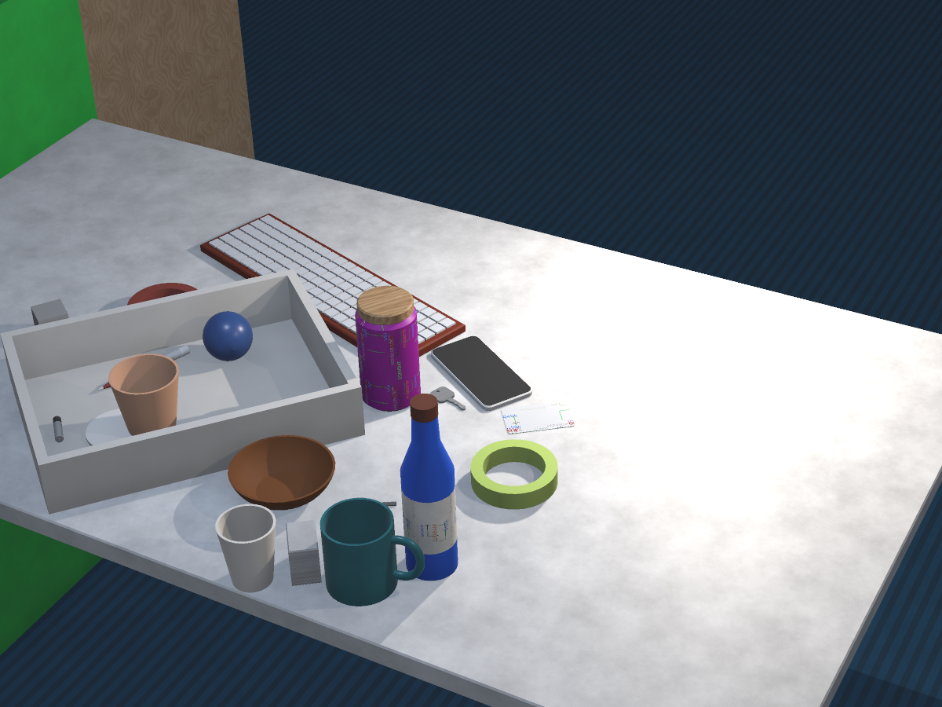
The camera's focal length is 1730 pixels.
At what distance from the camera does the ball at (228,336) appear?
2.29 meters from the camera.
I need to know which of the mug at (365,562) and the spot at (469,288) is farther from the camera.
The spot at (469,288) is the more distant one.
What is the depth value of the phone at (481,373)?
The camera is 2.28 meters from the phone at (481,373).
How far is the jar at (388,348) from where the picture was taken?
Estimated at 2.17 meters.
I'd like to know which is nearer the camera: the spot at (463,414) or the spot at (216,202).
I'd say the spot at (463,414).
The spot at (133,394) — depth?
The depth is 2.13 meters.
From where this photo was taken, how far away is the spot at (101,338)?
It's roughly 2.31 meters from the lens.
